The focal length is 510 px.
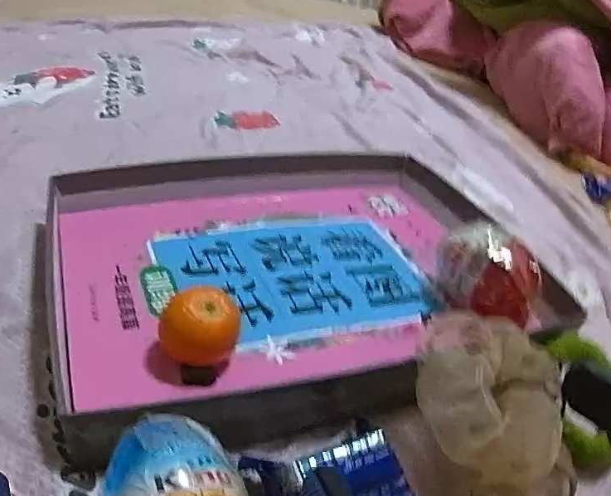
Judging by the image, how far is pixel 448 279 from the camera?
0.307 m

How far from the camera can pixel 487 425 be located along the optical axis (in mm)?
188

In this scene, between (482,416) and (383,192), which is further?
(383,192)

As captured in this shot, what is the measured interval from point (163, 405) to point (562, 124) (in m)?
0.713

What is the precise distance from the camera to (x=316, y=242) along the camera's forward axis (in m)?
0.353

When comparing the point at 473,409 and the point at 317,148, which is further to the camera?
the point at 317,148

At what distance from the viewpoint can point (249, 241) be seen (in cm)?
34.0

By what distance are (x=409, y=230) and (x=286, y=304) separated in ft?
0.476

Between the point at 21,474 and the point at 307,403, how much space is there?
0.123 meters

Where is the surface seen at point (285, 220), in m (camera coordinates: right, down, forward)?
(-0.014, -0.020, 0.372)

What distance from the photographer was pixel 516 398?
19.4cm

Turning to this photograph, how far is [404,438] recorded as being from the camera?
0.753 ft

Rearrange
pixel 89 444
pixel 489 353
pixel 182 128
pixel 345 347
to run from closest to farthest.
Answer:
pixel 89 444 < pixel 489 353 < pixel 345 347 < pixel 182 128

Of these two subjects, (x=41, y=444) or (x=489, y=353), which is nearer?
(x=41, y=444)

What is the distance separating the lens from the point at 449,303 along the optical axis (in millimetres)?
316

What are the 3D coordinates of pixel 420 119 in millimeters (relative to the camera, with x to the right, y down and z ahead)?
(154, -166, 640)

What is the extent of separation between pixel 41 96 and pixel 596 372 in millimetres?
580

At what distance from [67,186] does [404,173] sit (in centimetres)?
28.4

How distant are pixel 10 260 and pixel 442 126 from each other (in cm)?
53.7

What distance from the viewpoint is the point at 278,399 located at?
0.660 feet

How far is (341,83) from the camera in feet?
2.343

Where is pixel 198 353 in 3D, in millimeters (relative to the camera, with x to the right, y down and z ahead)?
(-48, 48, 225)

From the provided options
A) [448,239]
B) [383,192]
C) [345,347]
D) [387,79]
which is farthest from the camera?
[387,79]
